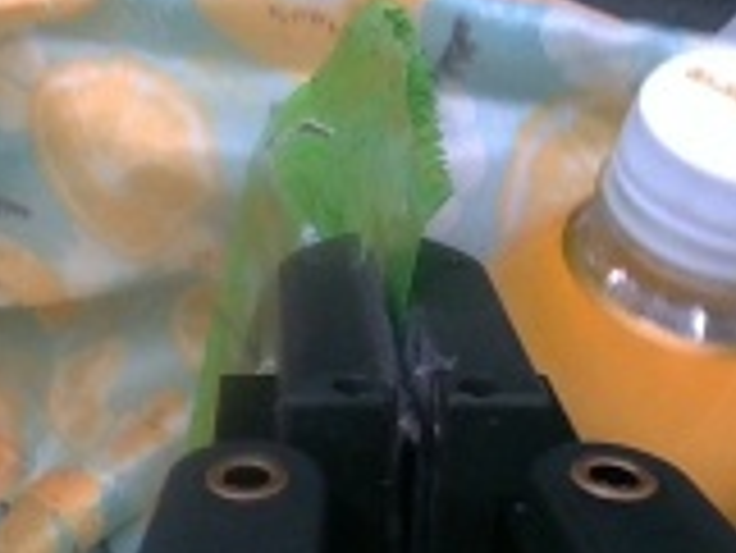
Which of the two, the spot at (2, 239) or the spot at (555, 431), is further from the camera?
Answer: spot at (2, 239)
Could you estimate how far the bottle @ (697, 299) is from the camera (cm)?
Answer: 14.1
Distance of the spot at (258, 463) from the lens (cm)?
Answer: 7.4
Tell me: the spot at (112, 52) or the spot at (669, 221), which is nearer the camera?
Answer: spot at (669, 221)
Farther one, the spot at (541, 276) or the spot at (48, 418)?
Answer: spot at (48, 418)
